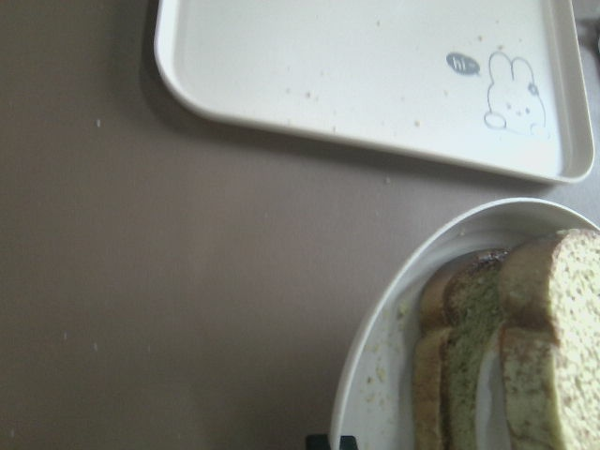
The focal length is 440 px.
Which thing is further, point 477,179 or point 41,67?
point 477,179

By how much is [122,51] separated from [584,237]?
229 millimetres

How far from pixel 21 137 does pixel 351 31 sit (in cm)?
19.9

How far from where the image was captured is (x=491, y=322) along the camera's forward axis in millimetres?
159

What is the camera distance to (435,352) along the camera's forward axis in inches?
6.77

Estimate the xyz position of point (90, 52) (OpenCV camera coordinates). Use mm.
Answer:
(-107, -90, 222)

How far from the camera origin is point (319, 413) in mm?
221

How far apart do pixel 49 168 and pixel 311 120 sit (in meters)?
0.138

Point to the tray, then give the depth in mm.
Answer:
[356,66], 275 mm

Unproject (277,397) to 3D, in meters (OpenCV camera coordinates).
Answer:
(-0.011, 0.084, 0.216)

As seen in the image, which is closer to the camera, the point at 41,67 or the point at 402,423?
the point at 402,423

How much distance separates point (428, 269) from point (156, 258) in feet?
0.417

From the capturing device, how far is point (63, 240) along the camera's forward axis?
0.199 meters

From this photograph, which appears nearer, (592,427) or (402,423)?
(592,427)

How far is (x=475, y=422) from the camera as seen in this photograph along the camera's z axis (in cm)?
15.4

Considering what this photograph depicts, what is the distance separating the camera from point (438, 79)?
296mm

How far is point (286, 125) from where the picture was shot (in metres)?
0.237

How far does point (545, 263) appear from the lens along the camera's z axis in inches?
5.90
